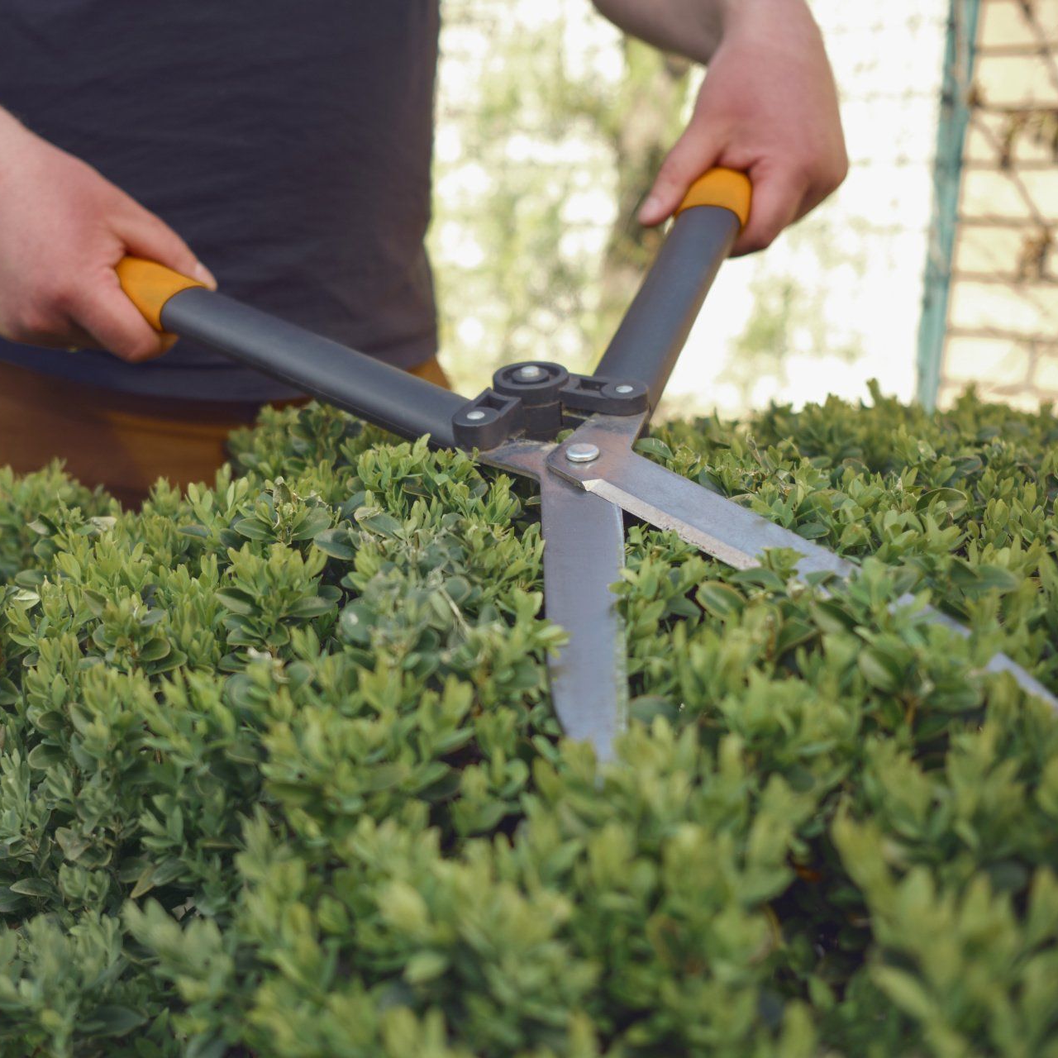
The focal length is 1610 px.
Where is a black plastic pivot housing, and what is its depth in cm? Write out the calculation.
Position in the image: (540, 403)
Edges: (453, 419), (645, 386)
Size in pixels = sqrt((645 - 453)^2 + (419 - 386)^2) = 195 px
Physical size ≈ 9.2 cm
Depth = focal length * physical size / size in pixels = 1610 * 9.2 / 195 = 76.0 cm
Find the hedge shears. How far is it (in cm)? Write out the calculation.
Position in the image: (536, 448)
Edges: (129, 257), (1055, 702)
Size in pixels = sqrt((1055 - 129)^2 + (702 - 257)^2) = 1027 px
Physical size ≈ 48.3 cm
Depth = focal length * physical size / size in pixels = 1610 * 48.3 / 1027 = 75.7 cm
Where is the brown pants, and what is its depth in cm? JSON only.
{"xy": [29, 435], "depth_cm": 101.4}
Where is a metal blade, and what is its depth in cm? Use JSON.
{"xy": [738, 533], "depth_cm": 67.6}
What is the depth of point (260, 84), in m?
0.986
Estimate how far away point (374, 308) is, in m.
1.079
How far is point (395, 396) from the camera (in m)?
0.766
